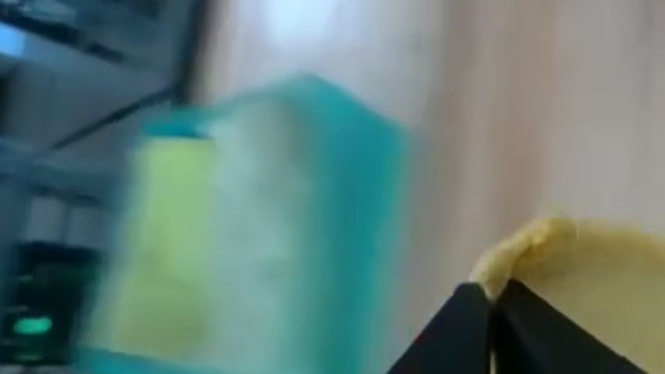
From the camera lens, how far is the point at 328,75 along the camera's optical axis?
1.466 feet

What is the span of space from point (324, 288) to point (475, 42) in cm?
15.2

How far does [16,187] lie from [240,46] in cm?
286.3

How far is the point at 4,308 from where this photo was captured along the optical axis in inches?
107.75

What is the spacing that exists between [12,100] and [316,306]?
4142 millimetres

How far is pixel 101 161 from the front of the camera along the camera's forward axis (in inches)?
148.70

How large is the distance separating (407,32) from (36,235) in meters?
3.12

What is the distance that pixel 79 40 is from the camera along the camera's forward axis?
3.77 m

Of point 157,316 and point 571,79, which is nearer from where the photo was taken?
point 571,79

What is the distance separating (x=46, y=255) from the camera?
112.27 inches

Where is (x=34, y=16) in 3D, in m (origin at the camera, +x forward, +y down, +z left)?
(3.634, -0.901, 1.553)

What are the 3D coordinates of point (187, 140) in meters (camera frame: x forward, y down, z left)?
(0.459, -0.032, 0.098)

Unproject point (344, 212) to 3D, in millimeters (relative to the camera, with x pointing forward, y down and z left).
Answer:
(329, 13, -7)

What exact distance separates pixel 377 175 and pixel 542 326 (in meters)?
0.26

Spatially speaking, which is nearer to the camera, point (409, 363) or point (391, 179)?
point (409, 363)

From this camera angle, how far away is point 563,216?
266 mm

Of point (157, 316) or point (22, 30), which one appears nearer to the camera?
point (157, 316)

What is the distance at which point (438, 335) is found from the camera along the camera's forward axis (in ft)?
0.27

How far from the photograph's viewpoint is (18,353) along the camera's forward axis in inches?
108.05

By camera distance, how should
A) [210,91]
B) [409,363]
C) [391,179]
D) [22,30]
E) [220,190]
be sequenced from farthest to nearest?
[22,30], [210,91], [220,190], [391,179], [409,363]

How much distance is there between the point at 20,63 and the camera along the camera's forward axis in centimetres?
396.3

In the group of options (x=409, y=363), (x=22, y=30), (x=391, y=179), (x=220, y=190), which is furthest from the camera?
(x=22, y=30)

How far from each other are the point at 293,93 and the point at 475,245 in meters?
0.13
